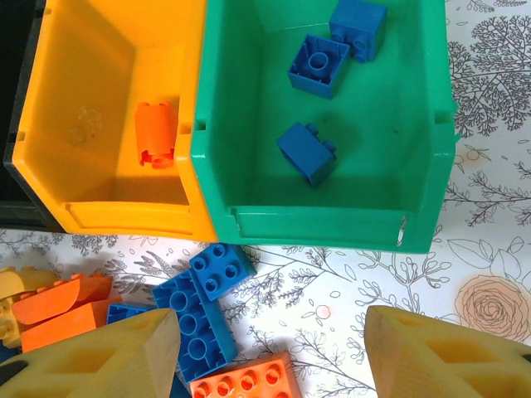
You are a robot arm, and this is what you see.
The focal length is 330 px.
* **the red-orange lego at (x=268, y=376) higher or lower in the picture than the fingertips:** Lower.
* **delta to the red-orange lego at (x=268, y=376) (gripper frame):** Left by 0.0 centimeters, then down by 10.5 centimeters, then forward by 5.9 centimeters.
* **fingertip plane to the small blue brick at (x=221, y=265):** 10.4 centimeters.
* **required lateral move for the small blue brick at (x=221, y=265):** Left.
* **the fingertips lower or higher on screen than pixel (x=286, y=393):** Higher.
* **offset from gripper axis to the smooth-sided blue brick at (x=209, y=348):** Left by 3.7 centimeters, then down by 9.9 centimeters.
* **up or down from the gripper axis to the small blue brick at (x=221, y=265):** Down.
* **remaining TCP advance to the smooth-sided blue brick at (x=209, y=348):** 7.4 centimeters.
